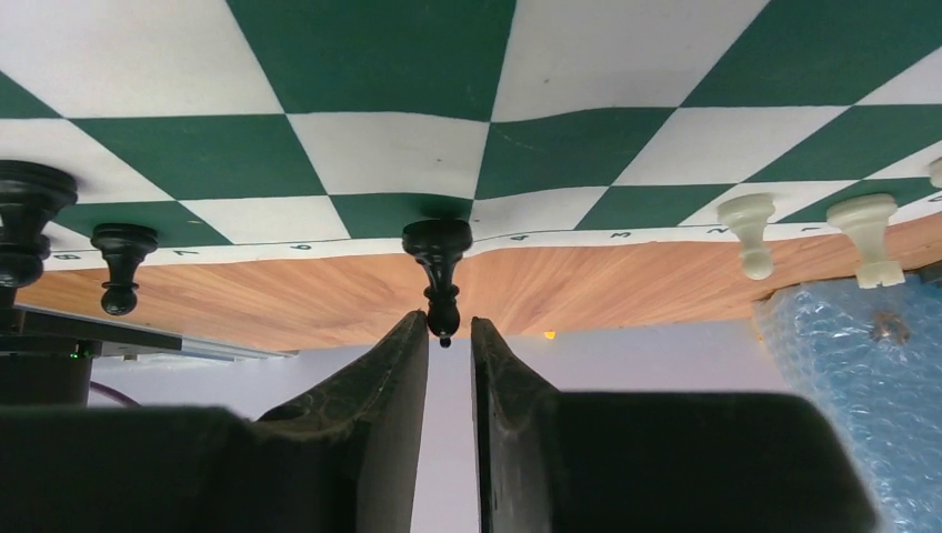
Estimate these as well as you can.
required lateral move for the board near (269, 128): Left.
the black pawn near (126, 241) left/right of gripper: Left.
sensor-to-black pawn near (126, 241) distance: 130mm.
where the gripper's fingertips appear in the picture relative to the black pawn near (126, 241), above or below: Below.
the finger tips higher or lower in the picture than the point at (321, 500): Higher.
